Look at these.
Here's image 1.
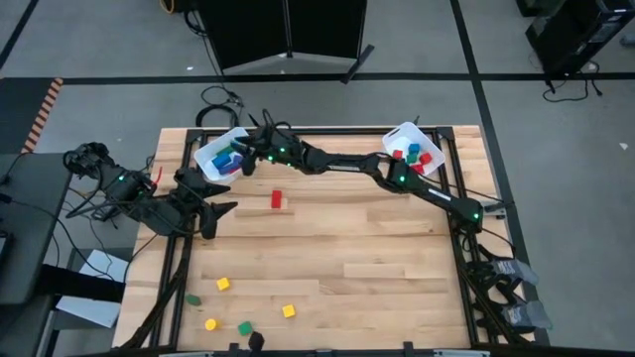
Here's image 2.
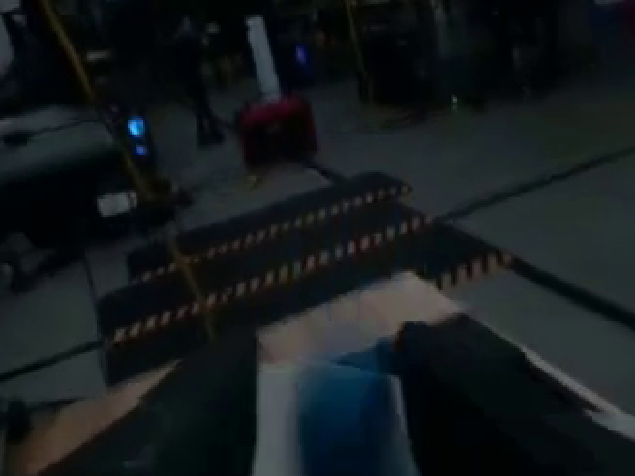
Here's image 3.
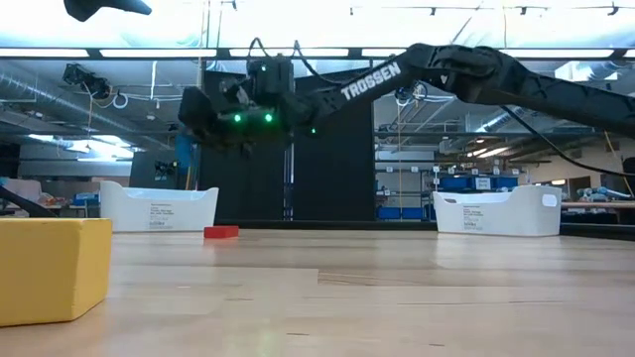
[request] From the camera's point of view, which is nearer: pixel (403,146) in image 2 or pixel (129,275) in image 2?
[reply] pixel (129,275) in image 2
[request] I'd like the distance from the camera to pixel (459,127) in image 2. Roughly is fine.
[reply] 13ft
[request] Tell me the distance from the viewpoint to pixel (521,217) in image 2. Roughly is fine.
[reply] 8ft
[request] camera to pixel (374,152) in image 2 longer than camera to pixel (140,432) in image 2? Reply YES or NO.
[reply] YES
